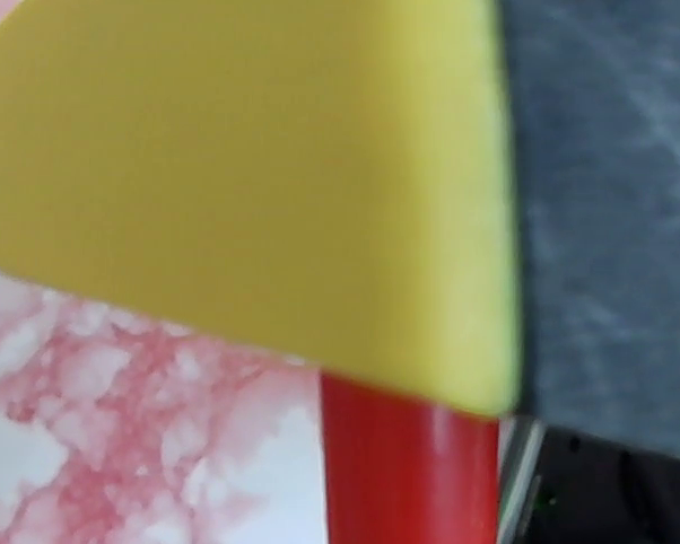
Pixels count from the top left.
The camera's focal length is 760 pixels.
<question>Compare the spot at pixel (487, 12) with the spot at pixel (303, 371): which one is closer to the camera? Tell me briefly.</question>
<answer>Should be the spot at pixel (487, 12).</answer>
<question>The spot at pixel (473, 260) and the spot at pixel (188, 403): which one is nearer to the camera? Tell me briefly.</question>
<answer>The spot at pixel (473, 260), it seems.</answer>
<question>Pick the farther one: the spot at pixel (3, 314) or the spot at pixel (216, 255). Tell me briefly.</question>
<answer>The farther one is the spot at pixel (3, 314).</answer>
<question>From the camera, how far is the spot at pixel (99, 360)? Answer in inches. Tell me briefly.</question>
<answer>It's roughly 12.6 in from the lens.</answer>
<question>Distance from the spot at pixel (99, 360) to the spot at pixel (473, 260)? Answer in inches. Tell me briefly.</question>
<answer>Roughly 12.2 in in a straight line.</answer>
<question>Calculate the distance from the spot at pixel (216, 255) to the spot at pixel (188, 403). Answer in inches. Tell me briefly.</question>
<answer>I'd say 11.9 in.</answer>
